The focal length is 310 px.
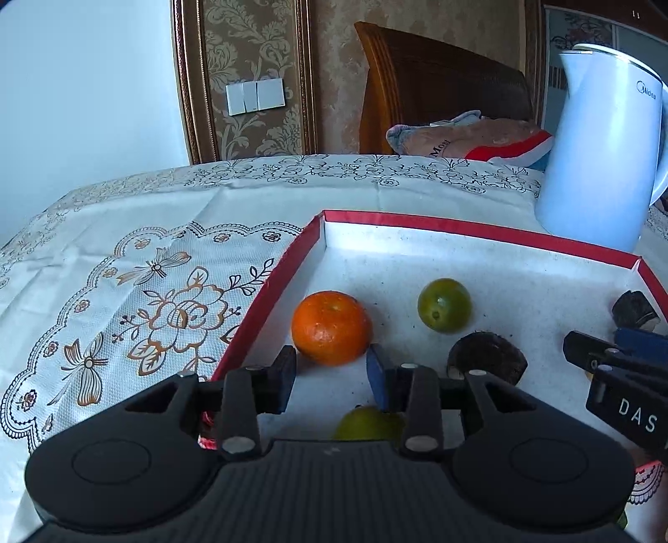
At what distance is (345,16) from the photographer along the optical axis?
0.802m

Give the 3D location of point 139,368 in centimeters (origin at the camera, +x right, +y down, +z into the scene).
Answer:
(-12.1, 5.7, 16.6)

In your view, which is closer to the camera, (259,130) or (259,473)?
(259,473)

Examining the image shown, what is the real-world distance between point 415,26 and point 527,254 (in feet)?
4.362

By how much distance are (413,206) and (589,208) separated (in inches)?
7.95

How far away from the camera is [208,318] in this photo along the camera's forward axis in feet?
0.666

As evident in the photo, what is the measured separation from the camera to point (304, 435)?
0.136m

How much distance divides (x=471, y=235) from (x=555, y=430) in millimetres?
194

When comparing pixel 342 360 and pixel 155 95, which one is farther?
pixel 155 95

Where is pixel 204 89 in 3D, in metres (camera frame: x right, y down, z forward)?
(-0.317, -0.477, 0.641)

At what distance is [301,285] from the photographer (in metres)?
0.214

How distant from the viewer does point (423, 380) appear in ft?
0.299

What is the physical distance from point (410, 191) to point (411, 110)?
2.800ft

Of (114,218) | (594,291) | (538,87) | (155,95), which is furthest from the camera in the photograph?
(538,87)

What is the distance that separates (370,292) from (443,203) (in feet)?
0.594

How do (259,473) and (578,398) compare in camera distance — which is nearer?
(259,473)

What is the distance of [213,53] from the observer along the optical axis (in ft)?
1.974

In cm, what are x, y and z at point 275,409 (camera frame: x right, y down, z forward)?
(-1.9, 4.5, 10.1)

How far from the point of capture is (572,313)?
183mm

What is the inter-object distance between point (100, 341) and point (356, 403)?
181mm

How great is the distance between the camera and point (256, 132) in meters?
0.802

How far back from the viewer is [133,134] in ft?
2.086

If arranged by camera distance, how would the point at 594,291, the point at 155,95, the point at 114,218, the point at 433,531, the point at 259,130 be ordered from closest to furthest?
the point at 433,531 < the point at 594,291 < the point at 114,218 < the point at 155,95 < the point at 259,130
